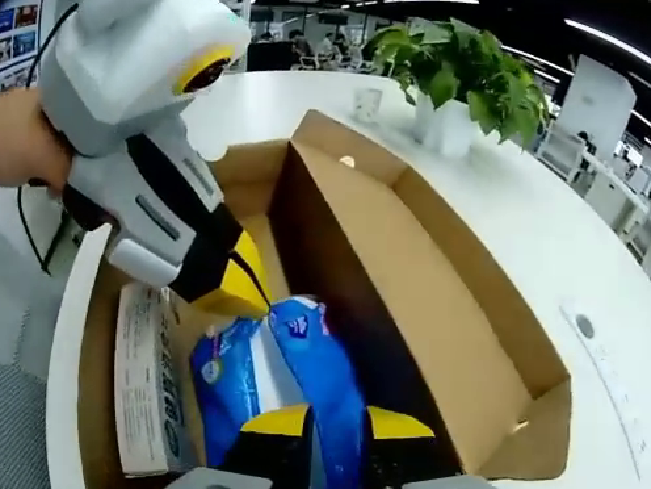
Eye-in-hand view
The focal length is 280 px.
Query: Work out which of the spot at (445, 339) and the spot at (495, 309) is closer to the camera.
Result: That would be the spot at (445, 339).
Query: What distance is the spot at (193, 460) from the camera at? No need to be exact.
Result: About 11 centimeters.
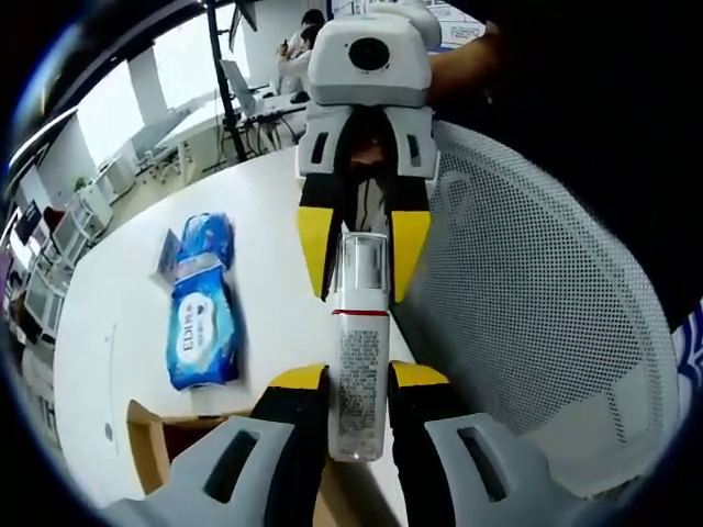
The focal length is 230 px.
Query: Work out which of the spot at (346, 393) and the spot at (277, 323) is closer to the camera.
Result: That would be the spot at (346, 393).
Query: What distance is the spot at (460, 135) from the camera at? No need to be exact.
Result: About 20 centimeters.
